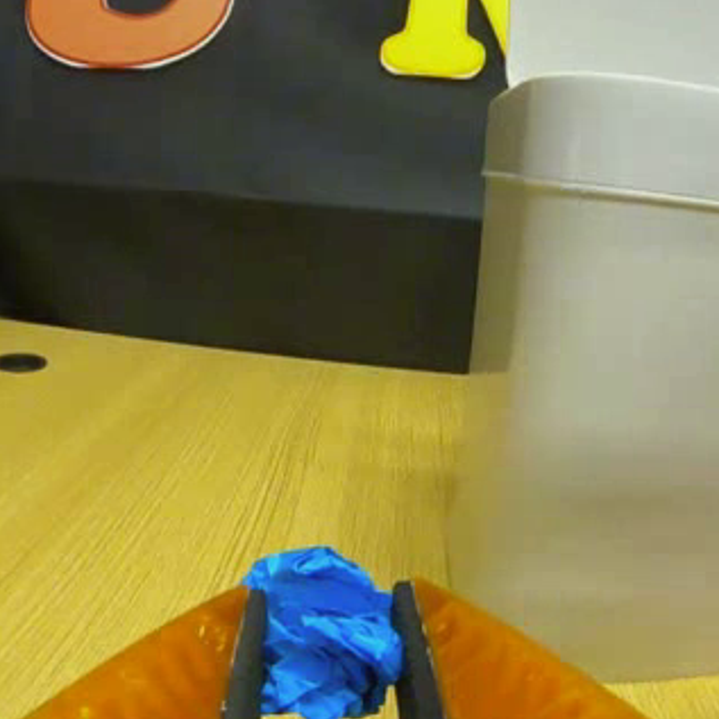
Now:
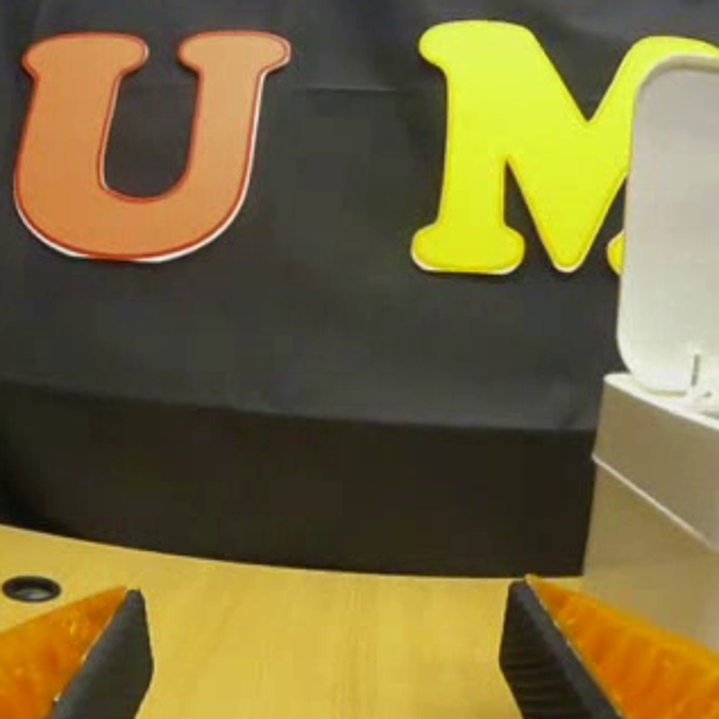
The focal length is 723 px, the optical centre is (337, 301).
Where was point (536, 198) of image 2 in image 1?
[496, 12]
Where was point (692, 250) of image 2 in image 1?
[574, 14]
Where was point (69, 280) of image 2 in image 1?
[71, 88]
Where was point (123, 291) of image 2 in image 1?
[120, 96]
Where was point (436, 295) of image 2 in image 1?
[402, 97]
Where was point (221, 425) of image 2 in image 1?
[202, 216]
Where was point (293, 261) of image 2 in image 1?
[271, 71]
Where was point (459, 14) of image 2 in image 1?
out of view
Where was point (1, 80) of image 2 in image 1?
out of view
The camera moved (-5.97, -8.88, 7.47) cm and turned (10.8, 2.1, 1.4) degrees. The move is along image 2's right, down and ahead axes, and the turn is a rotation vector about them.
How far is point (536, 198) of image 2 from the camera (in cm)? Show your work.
Same point in image 1: (496, 12)
Lens distortion: too large to triangulate
Depth by eye ≈ 67.7 cm
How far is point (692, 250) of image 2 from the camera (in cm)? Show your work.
Same point in image 1: (574, 14)
Lens distortion: too large to triangulate
Depth by eye ≈ 33.3 cm
